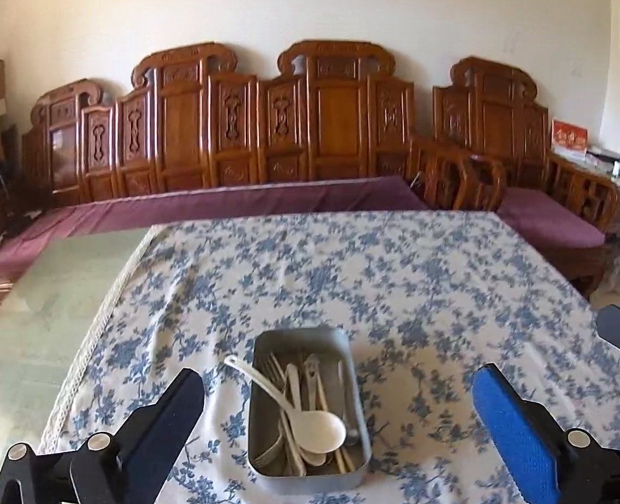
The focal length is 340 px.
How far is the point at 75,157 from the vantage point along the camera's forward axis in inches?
53.99

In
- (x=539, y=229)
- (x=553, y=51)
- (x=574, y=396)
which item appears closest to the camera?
(x=574, y=396)

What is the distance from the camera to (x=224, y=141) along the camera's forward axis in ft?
4.60

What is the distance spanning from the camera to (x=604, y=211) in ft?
3.44

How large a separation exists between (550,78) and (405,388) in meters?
1.88

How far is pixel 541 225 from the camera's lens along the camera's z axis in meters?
1.03

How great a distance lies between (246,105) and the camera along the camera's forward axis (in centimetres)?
136.3

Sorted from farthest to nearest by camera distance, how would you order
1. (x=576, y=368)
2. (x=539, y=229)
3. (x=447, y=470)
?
(x=539, y=229) > (x=576, y=368) > (x=447, y=470)

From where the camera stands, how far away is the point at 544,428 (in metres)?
0.07

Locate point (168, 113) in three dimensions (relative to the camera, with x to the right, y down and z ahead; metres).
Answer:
(-0.654, -0.634, 1.353)

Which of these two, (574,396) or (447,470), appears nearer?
(447,470)

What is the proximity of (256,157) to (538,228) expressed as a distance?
118.0cm

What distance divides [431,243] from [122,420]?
0.70m

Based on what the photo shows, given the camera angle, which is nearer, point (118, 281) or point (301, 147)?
point (118, 281)

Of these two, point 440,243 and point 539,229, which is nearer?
point 440,243

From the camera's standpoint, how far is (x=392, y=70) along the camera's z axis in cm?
132.2

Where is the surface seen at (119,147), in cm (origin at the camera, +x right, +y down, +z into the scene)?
(-91.9, -50.9, 137.8)

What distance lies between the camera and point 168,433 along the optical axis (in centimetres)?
8.5

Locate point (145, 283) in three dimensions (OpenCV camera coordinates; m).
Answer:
(-0.336, 0.058, 0.623)

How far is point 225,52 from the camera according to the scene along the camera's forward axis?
1268mm

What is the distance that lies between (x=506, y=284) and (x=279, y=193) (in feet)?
3.11

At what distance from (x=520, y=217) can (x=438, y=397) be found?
38.71 inches

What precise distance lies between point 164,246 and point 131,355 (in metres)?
0.35
